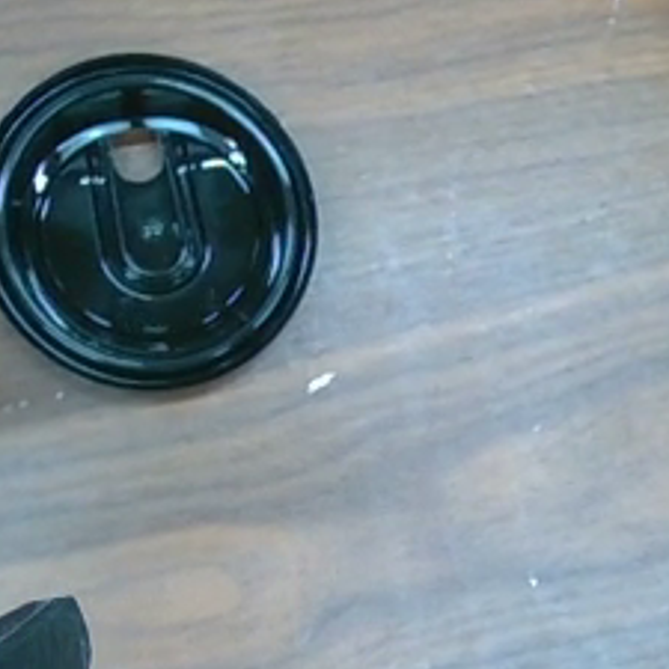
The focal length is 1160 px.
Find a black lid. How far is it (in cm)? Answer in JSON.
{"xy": [141, 206], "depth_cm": 32.4}
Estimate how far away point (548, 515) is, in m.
0.359
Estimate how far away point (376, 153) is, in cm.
34.8
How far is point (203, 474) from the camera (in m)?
0.335
